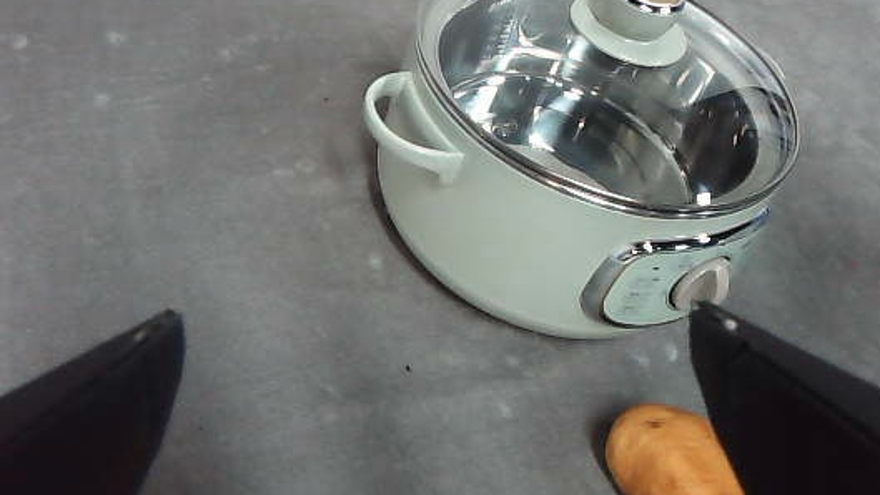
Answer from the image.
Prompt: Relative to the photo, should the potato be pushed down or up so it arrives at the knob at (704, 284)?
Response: up

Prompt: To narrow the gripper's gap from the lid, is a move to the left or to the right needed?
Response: right

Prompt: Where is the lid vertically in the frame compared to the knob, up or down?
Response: up

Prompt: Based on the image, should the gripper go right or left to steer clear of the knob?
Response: left

